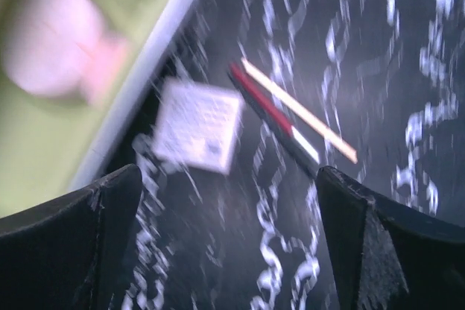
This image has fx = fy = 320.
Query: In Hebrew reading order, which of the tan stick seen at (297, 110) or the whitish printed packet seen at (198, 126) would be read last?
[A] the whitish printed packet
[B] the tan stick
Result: A
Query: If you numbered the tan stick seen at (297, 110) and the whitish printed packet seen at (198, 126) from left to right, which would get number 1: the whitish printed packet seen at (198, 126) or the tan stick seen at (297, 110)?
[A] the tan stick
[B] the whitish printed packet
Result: B
